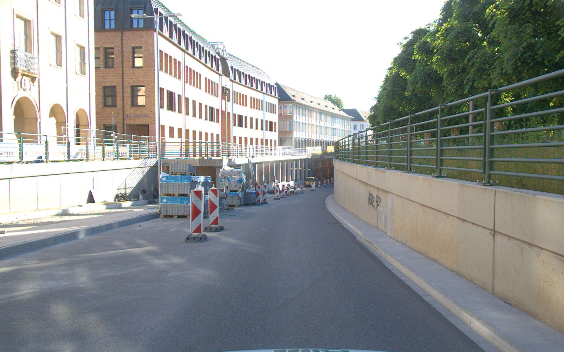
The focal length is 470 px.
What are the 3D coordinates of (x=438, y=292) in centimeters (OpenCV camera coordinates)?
(196, 147, 613)

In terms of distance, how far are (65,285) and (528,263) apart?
5877mm

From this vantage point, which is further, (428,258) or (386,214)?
(386,214)

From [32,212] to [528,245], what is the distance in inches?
764

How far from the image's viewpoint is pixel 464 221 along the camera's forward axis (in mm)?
6822

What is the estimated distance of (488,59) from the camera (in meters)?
17.9

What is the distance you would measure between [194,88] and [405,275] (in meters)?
57.7

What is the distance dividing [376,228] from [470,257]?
6670 mm

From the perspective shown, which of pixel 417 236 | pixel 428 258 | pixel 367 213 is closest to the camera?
pixel 428 258

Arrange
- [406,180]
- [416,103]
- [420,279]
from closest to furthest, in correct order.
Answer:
[420,279]
[406,180]
[416,103]

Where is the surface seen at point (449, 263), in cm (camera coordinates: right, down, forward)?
(255, 135, 745)

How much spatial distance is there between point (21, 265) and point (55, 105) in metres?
26.5

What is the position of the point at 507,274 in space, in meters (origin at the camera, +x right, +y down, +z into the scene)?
(2.58, 1.13, 5.54)

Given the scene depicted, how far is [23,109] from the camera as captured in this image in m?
29.2

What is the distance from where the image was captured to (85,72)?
35.7m

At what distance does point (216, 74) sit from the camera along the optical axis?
73284 millimetres

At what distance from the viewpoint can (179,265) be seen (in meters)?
8.23

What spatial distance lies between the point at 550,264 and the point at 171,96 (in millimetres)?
52748

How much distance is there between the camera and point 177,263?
8351 millimetres

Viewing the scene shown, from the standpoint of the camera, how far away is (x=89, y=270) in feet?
25.3

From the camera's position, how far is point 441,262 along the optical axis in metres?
7.80

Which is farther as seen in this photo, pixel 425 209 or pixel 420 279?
pixel 425 209

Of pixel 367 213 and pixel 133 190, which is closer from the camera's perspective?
pixel 367 213
